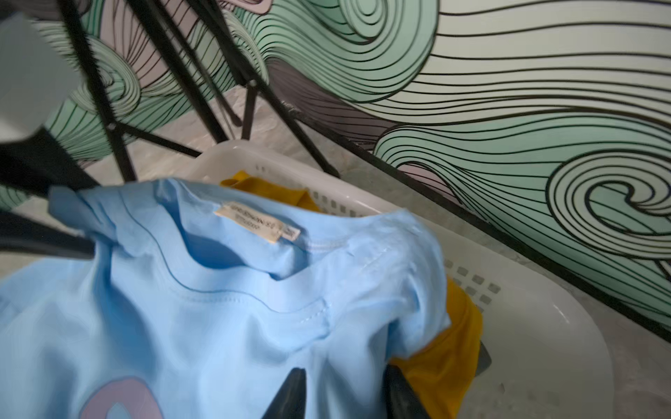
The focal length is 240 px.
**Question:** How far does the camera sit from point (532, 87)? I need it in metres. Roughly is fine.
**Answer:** 0.21m

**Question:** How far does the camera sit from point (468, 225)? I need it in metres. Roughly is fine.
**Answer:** 0.34m

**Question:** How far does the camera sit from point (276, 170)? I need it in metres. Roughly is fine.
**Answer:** 0.30m

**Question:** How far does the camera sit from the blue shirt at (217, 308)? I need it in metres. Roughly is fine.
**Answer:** 0.15m

